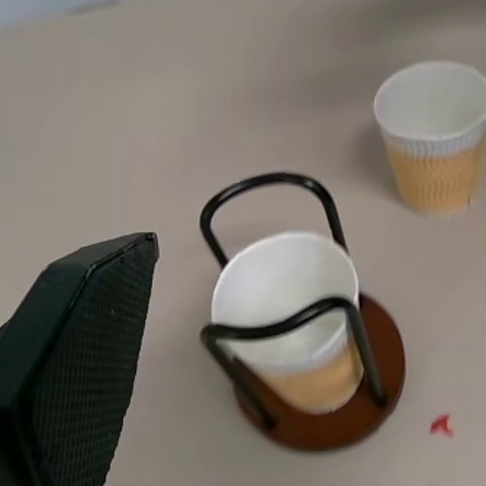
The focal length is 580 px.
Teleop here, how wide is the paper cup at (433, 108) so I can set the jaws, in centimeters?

~5.7cm

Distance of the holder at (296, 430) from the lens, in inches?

~12.5in

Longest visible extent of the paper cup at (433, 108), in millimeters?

~97mm

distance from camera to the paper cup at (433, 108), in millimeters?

~377mm

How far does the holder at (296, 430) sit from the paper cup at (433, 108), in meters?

~0.218m

